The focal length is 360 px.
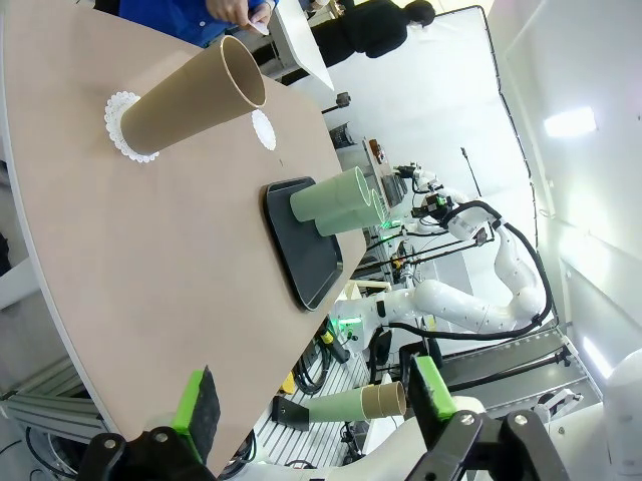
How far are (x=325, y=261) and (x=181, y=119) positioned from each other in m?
0.587

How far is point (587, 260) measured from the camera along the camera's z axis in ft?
9.674

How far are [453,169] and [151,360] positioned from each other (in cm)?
327.3

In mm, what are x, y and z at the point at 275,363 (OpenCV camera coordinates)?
(-68, 185, 545)

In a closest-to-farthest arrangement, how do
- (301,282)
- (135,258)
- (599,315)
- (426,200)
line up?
(135,258) < (301,282) < (426,200) < (599,315)

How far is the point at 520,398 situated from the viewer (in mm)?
3100

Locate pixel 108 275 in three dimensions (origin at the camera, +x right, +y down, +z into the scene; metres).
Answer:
(-0.202, 0.029, 0.309)

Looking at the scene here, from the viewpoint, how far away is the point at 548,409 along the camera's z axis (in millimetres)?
1188

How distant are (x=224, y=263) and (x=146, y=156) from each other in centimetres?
18.2

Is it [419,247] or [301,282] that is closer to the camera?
[301,282]

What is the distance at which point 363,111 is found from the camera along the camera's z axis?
3.096 m

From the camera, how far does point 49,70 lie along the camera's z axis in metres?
0.270

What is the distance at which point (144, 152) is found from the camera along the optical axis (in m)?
0.384

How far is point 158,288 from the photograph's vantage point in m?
0.370

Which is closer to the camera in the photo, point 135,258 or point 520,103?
point 135,258

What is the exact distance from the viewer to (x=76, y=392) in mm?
806

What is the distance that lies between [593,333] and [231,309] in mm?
4085

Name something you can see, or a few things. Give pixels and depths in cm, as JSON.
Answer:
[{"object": "tan cup", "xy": [192, 95], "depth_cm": 32.0}, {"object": "bare coaster", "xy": [263, 129], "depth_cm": 74.6}]
